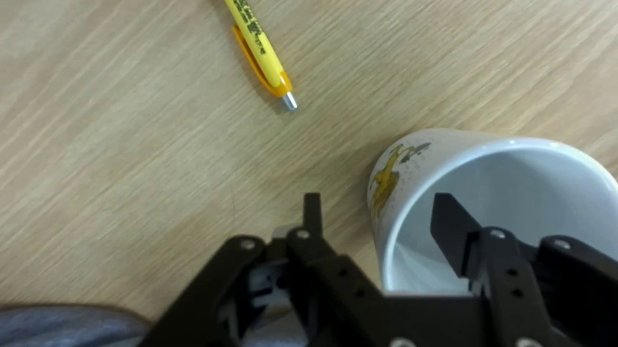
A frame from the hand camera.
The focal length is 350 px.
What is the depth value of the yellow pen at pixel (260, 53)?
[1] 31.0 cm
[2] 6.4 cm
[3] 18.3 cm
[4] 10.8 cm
[3]
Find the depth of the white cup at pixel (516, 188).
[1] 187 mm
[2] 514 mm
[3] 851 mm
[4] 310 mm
[1]
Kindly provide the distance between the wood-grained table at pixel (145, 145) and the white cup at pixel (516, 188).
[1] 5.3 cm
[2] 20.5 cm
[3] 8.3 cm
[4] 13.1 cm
[2]
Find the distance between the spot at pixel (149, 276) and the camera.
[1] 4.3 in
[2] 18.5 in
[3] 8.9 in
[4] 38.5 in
[3]
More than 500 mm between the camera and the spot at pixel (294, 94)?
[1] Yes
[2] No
[2]
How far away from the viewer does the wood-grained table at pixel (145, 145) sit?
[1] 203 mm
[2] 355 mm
[1]
